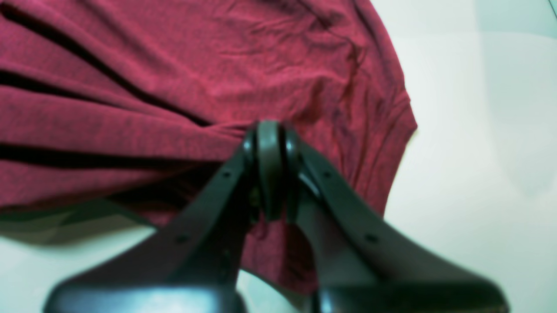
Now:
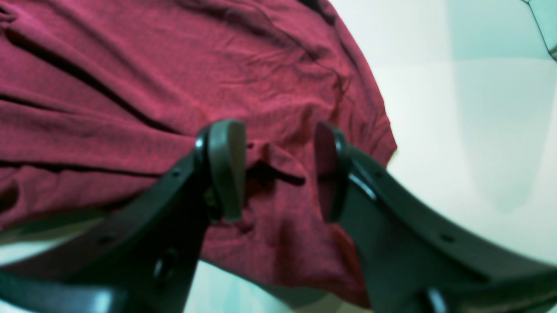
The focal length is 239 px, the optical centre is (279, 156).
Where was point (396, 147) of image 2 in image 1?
[416, 126]
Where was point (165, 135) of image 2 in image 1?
[160, 110]
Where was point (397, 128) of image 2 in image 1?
[418, 105]
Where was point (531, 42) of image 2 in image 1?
out of view
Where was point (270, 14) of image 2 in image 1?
out of view
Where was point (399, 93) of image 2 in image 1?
[421, 66]
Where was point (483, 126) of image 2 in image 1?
[513, 105]
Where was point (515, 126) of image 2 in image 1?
[548, 105]
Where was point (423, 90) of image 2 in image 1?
[447, 63]
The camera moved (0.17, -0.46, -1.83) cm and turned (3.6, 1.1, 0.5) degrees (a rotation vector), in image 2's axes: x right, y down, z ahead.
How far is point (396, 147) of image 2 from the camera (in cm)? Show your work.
Match in image 1: (416, 126)
Lens distortion: small
Without the rotation = (416, 126) rotated by (-3.6, -1.1, -0.5) degrees = (409, 140)
Shift in x = 409 - 396 = 13 px
Pixels from centre = 409 - 279 = 130 px
Depth = (focal length * move right - pixels from centre * move ahead) / shift = (239 * 0.17 - 130 * (-1.83)) / 13 = (40.63 - (-237.9)) / 13 = 278.53 / 13 = 21.4 cm
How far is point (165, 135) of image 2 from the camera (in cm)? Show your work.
Match in image 1: (160, 110)
Lens distortion: small
Without the rotation = (160, 110) rotated by (-3.6, -1.1, -0.5) degrees = (155, 126)
Shift in x = 155 - 165 = -10 px
Pixels from centre = 155 - 279 = -124 px
Depth = (focal length * move right - pixels from centre * move ahead) / shift = (239 * 0.17 - (-124) * (-1.83)) / (-10) = (40.63 - 226.92) / (-10) = -186.29 / (-10) = 18.6 cm
